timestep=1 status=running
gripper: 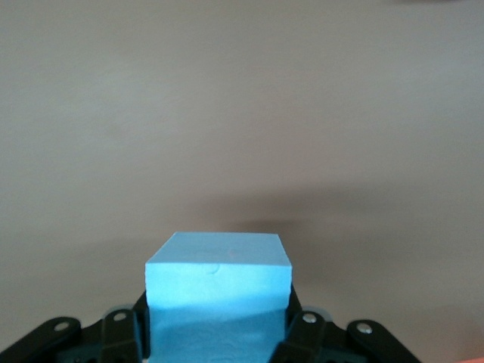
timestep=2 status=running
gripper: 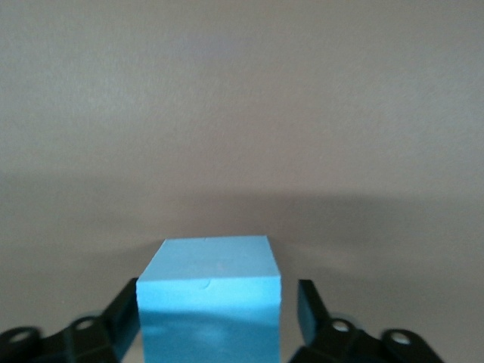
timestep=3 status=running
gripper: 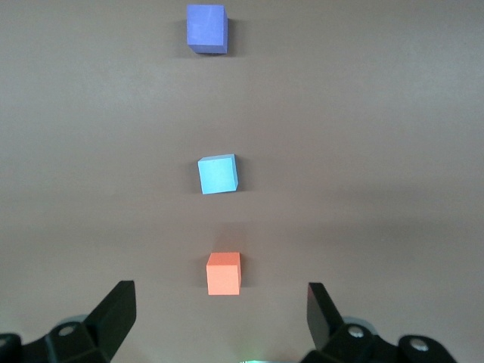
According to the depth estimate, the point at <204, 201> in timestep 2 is 17.3 cm from the camera.
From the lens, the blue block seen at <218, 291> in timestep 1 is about 11.9 cm away.
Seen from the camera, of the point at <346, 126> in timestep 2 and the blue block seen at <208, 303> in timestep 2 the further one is the point at <346, 126> in timestep 2.
